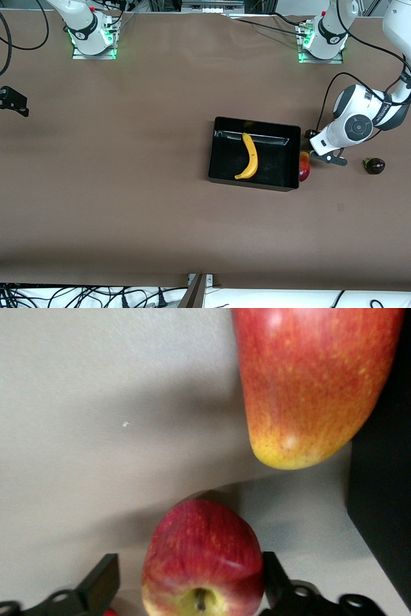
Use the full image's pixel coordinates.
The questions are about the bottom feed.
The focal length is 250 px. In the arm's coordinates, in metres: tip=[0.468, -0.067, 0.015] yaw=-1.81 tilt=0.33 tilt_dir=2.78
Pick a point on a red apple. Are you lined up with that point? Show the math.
Red apple: pixel (202, 559)
Where the gripper would land: (191, 559)
Offset right in the image ≈ 0.009 m
Offset up in the image ≈ 0.034 m
Image right, in the arm's axes = (cos(yaw), sin(yaw)) = (cos(-1.81), sin(-1.81)) = (-0.237, -0.972)
Image up, in the arm's axes = (-sin(yaw), cos(yaw)) = (0.972, -0.237)
Move = offset right * image right + offset up * image up = 0.009 * (-0.237, -0.972) + 0.034 * (0.972, -0.237) = (0.031, -0.017) m
New position = tip + move = (0.468, -0.067) + (0.031, -0.017) = (0.499, -0.084) m
Length of the move = sqrt(0.031^2 + (-0.017)^2) = 0.035 m
Lined up (within 0.02 m)? 0.035 >= 0.02, so no
